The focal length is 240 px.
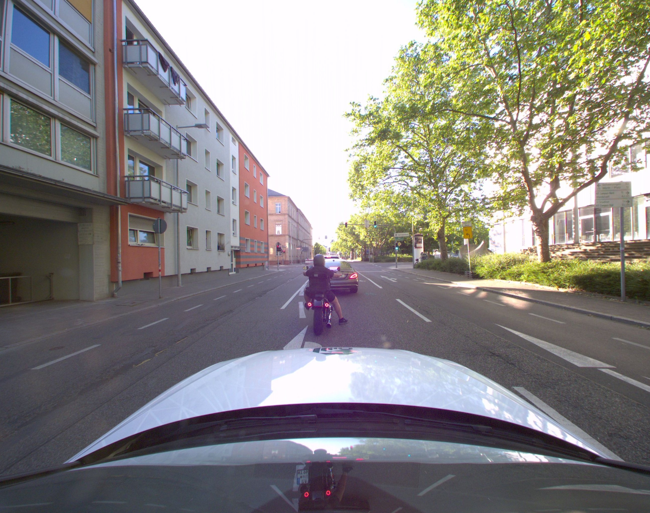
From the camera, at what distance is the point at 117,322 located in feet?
20.9

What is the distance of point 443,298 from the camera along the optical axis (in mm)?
8522

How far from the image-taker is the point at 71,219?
8.64 meters

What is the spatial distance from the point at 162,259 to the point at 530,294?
16045mm

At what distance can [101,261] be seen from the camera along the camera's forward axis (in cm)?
915

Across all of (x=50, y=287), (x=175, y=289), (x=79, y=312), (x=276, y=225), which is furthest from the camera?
(x=276, y=225)

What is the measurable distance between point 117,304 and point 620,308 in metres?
15.3

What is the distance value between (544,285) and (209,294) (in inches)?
570

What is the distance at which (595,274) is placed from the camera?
27.6 ft

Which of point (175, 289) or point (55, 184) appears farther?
point (175, 289)

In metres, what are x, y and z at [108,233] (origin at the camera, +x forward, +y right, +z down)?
(9.40, -8.56, -0.82)

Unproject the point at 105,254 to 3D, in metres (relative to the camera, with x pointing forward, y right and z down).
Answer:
(9.26, -8.54, -0.03)

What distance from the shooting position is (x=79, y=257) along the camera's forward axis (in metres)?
9.09

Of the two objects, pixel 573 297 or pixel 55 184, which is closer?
pixel 55 184

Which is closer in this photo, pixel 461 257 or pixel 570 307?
pixel 570 307

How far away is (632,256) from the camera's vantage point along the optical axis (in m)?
12.7

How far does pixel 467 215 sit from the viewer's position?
23.5 metres

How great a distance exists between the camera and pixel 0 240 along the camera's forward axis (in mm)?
9124

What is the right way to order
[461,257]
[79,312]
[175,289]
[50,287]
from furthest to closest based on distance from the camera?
[461,257] → [175,289] → [50,287] → [79,312]

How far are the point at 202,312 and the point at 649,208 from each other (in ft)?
93.2

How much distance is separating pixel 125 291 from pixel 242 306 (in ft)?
19.9

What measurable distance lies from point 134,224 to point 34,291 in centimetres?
388

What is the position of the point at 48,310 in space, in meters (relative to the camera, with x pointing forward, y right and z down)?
(7.35, -8.50, 1.67)
